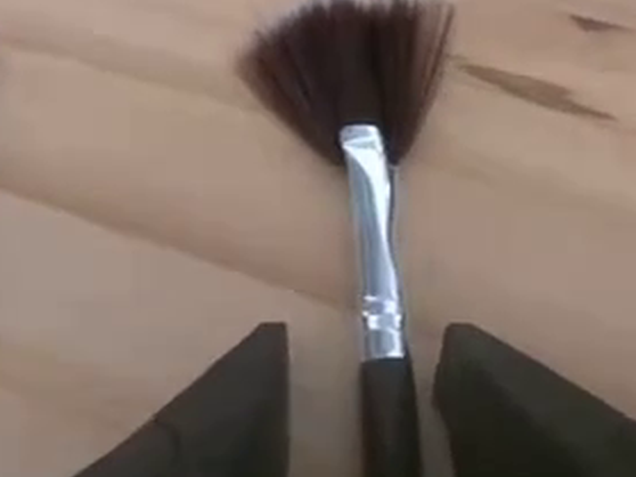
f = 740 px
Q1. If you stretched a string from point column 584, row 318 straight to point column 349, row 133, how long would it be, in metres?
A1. Roughly 0.040 metres in a straight line.

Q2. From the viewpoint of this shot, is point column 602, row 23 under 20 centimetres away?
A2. yes

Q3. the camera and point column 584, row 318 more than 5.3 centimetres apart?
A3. yes

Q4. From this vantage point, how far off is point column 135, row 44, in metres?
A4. Close to 0.113 metres.

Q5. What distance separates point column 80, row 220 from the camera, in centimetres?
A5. Around 10.3 centimetres.

